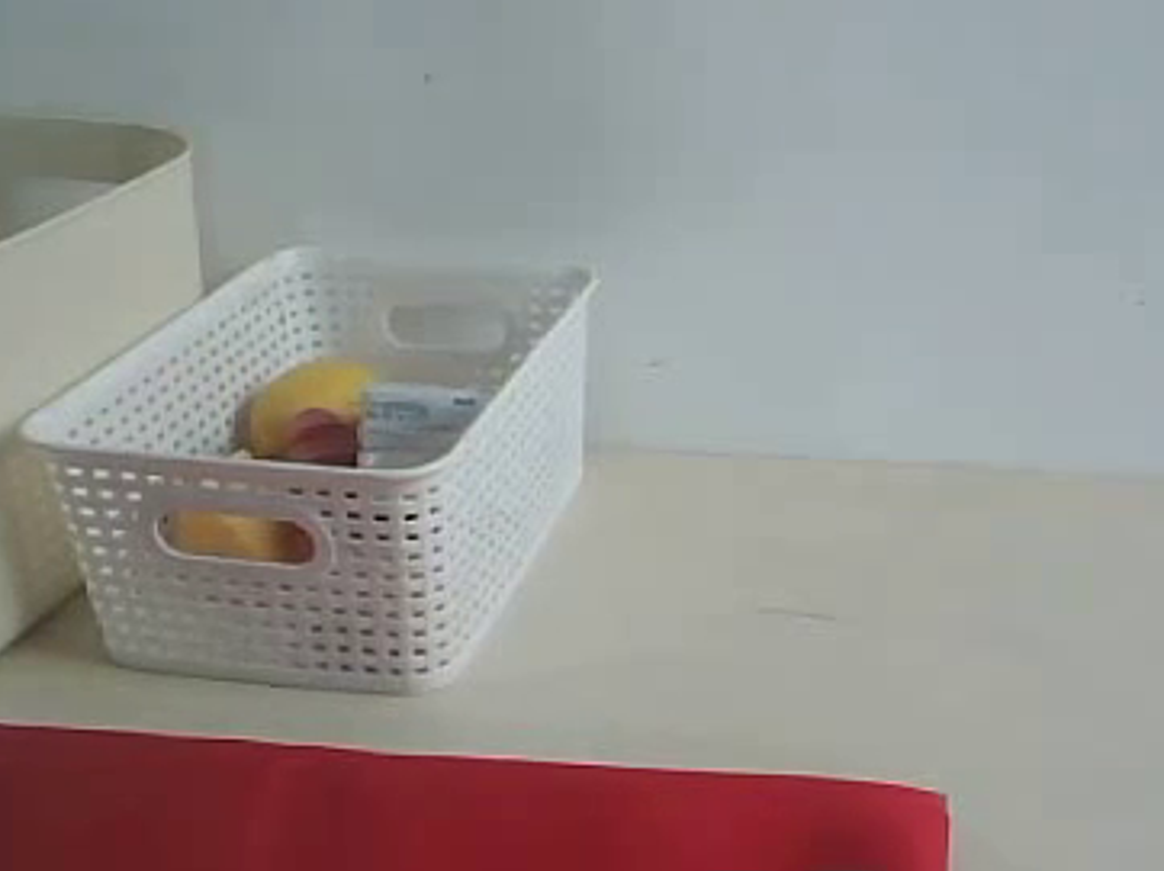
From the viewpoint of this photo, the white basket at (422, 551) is 517 millimeters away.
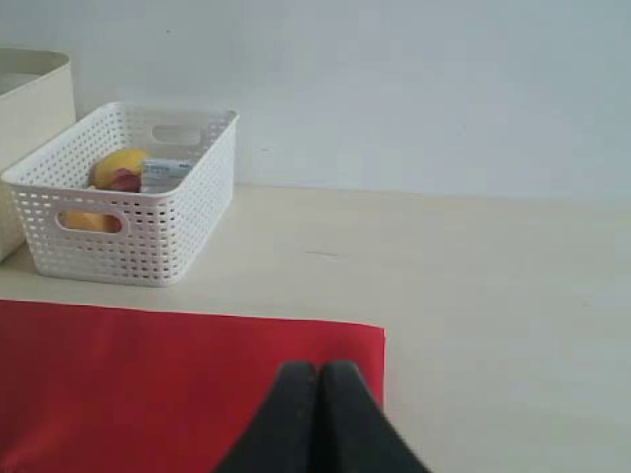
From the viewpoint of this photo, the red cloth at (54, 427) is 399 millimeters away.
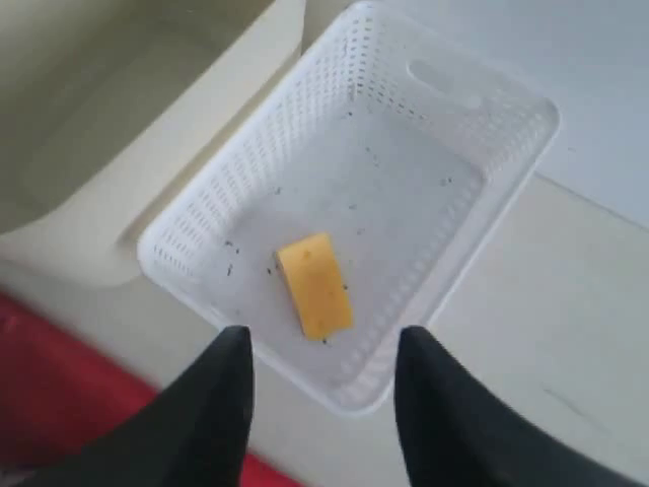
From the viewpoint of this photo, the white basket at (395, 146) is 369 millimeters away.
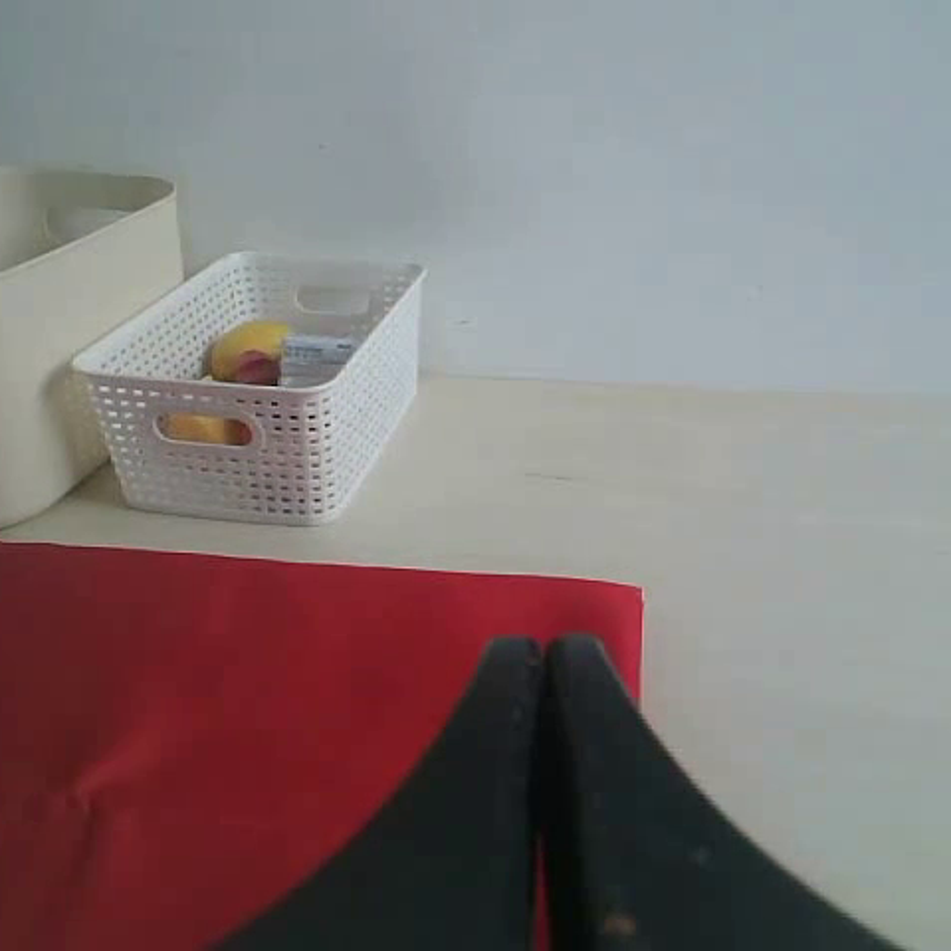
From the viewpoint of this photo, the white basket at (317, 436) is 517 millimeters away.
